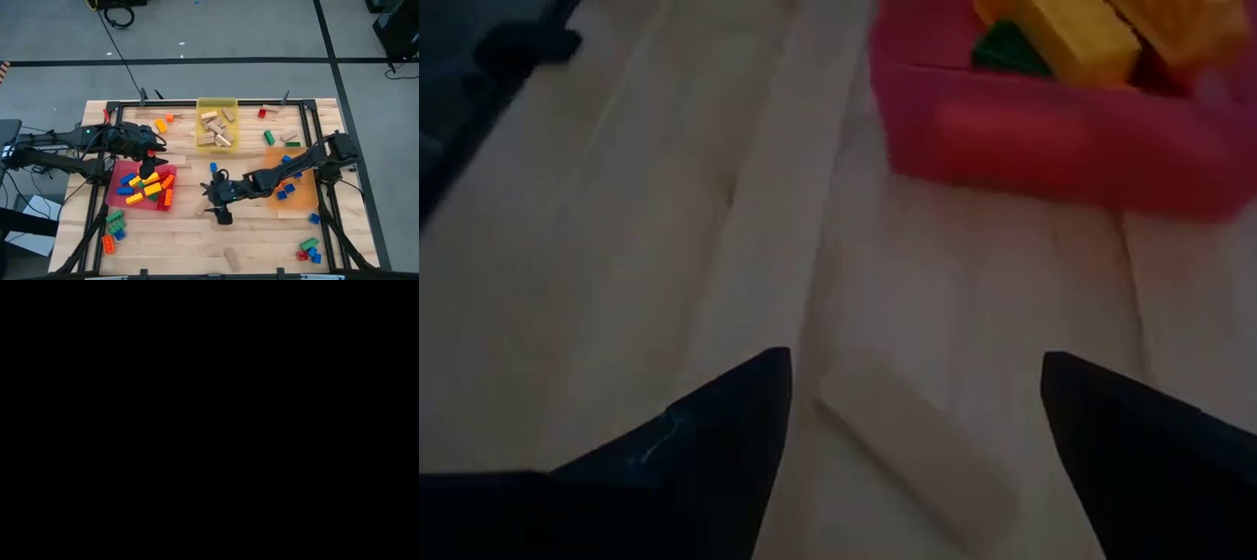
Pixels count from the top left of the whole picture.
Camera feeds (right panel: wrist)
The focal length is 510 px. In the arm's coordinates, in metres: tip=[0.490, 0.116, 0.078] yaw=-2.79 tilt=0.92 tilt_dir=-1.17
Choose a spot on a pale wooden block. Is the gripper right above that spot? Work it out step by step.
Pale wooden block: pixel (917, 444)
Going straight down, the gripper lands at: (919, 460)
Error right in the picture ≈ -0.001 m
Error up in the picture ≈ 0.007 m
Picture right, in the arm's axes = (cos(yaw), sin(yaw)) = (cos(-2.79), sin(-2.79)) = (-0.939, -0.344)
Picture up, in the arm's axes = (-sin(yaw), cos(yaw)) = (0.344, -0.939)
Move = error right * picture right + error up * picture up = -0.001 * (-0.939, -0.344) + 0.007 * (0.344, -0.939) = (0.003, -0.006) m
New position = tip + move = (0.490, 0.116) + (0.003, -0.006) = (0.493, 0.110) m
Distance to move = sqrt(0.003^2 + (-0.006)^2) = 0.007 m
Lined up (within 0.02 m)? 0.007 < 0.02, so yes
